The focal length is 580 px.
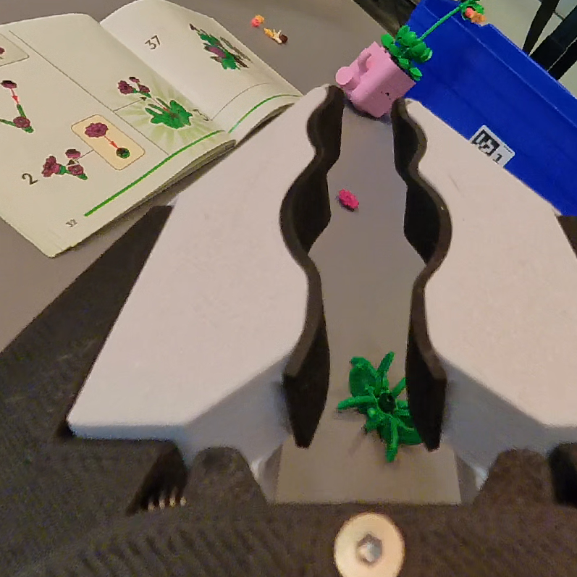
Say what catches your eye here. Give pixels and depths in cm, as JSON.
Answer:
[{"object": "blue bin", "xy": [526, 121], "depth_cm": 47.9}, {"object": "open instruction booklet", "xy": [60, 106], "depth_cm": 25.2}, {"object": "green plant", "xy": [408, 49], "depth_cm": 43.4}]

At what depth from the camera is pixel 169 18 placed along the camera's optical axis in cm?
33.6

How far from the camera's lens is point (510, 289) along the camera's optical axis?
79 millimetres

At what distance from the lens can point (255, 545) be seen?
0.058m

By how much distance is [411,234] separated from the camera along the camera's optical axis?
112mm

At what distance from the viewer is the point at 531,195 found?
0.303 feet

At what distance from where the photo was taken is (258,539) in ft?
0.191

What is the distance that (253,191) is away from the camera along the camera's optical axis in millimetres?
99

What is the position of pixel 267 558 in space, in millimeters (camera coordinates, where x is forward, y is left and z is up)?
(57, 1, -22)

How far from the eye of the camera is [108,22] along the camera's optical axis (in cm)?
32.3
